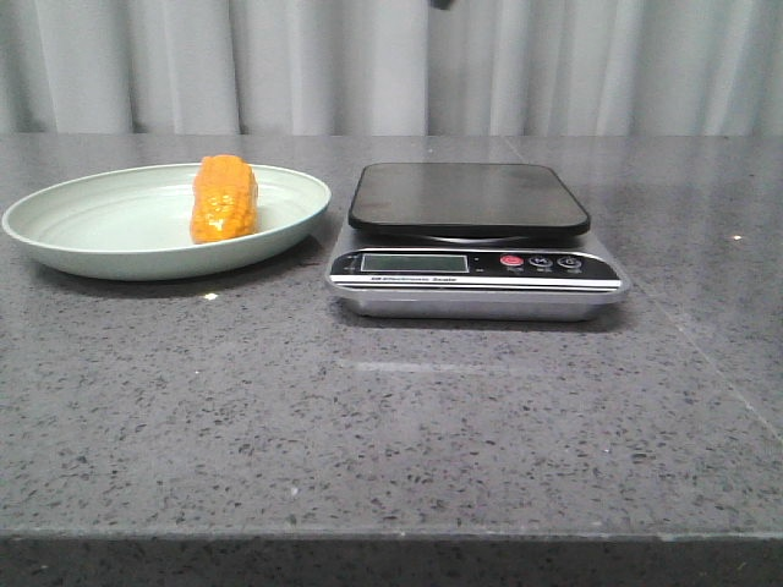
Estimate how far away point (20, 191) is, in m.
0.800
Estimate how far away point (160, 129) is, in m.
0.811
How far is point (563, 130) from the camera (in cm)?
81.2
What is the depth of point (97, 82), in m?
0.739
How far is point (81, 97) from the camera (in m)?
0.746
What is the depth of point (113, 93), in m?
0.750
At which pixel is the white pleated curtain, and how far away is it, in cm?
(69, 67), 73.1 cm
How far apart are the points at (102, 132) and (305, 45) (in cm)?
28.3
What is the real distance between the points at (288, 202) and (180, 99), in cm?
38.5
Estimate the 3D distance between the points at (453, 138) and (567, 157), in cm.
15.9
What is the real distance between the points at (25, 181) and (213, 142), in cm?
26.7
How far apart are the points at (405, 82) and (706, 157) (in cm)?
39.5
